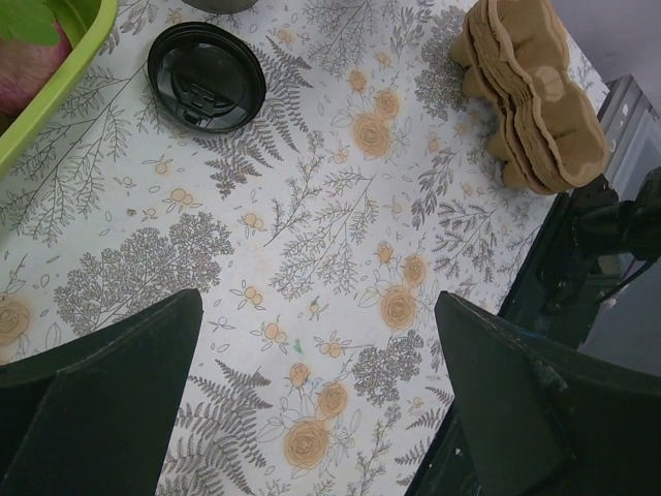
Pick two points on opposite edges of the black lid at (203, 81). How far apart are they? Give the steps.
Actual span ≈ 8.5 cm
Opposite edges: (178, 119), (233, 36)
Span in pixels = √((233 − 178)² + (119 − 36)²) = 100 px
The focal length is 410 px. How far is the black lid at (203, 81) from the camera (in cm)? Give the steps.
Depth = focal length × actual span ÷ span in pixels = 410 × 8.5 ÷ 100 = 34.9 cm
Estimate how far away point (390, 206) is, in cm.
40.2
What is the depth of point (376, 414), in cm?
36.8
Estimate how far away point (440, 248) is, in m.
0.42
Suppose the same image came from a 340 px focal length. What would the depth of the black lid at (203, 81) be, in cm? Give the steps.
Depth = focal length × actual span ÷ span in pixels = 340 × 8.5 ÷ 100 = 28.9 cm
